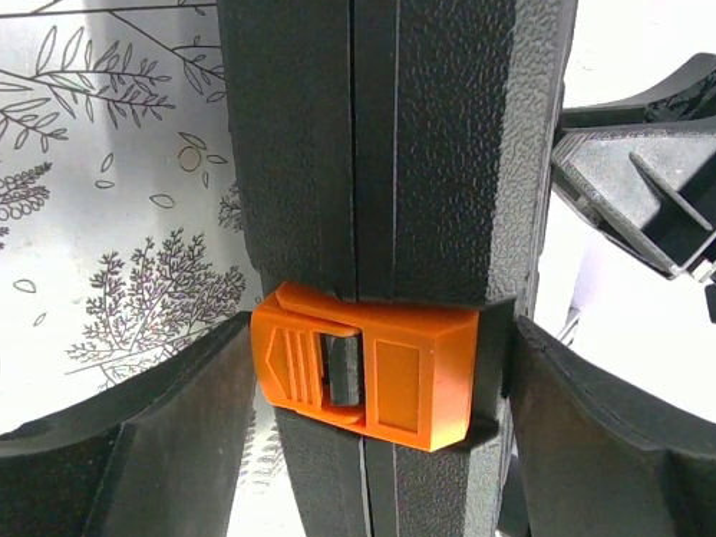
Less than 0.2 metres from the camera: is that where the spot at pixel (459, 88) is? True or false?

true

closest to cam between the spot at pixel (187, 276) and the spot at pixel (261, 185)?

the spot at pixel (261, 185)

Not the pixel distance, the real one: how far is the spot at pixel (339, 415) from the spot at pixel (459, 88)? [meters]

0.083 metres

